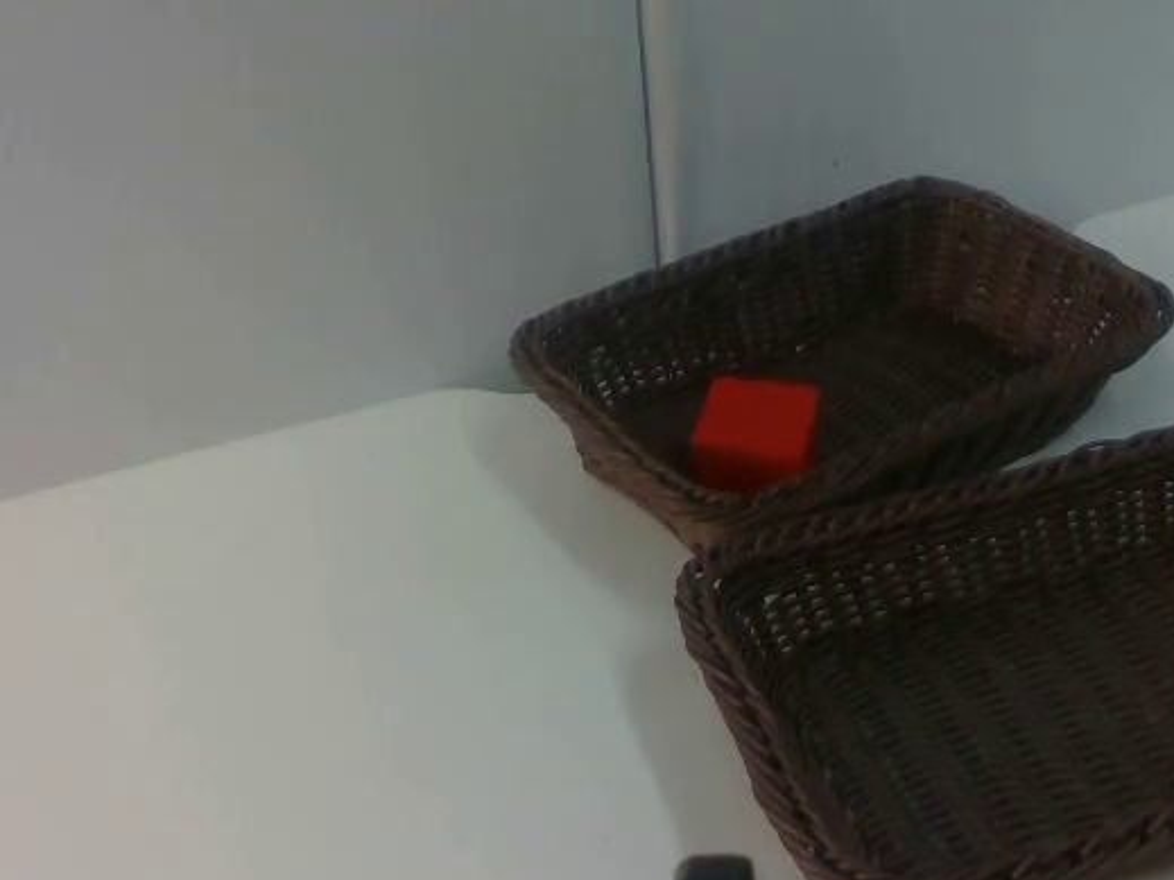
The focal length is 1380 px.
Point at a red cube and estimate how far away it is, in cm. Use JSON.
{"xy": [752, 433], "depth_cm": 60.4}
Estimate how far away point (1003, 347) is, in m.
0.74
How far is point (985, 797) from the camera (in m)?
0.52
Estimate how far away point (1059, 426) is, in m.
0.69
